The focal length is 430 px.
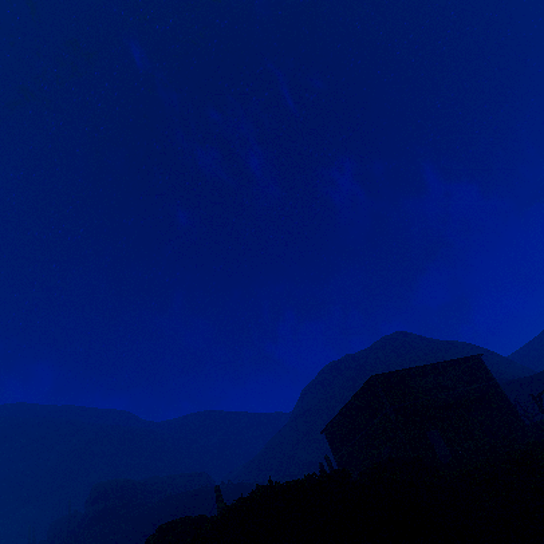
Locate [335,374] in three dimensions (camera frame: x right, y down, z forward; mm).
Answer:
(12042, 18589, 77235)

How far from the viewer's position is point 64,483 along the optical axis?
81.9m

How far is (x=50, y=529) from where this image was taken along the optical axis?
60.5 metres

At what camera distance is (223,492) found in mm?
50944

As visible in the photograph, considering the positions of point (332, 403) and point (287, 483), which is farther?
point (332, 403)

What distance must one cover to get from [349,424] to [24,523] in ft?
228

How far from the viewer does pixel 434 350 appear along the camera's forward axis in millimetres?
68934

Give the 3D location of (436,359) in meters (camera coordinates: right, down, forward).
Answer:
(25.04, 13.20, 62.67)

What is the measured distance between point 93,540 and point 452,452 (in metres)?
41.6

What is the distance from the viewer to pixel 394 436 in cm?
2476

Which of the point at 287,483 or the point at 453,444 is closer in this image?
the point at 287,483

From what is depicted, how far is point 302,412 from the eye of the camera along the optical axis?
74.1 meters

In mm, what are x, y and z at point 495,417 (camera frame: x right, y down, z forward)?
(14814, 9562, 27101)

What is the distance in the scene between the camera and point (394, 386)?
2639 cm

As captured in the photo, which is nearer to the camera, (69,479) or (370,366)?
(370,366)

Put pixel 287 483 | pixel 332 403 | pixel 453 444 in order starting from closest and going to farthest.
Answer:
1. pixel 287 483
2. pixel 453 444
3. pixel 332 403

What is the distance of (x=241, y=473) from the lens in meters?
75.3

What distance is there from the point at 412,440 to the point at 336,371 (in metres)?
54.5

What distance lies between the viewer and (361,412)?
2762cm

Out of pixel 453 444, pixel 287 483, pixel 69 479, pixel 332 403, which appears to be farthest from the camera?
pixel 69 479

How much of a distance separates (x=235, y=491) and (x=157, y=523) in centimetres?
894

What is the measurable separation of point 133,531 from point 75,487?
1587 inches

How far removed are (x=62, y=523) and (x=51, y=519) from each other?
16.2 metres
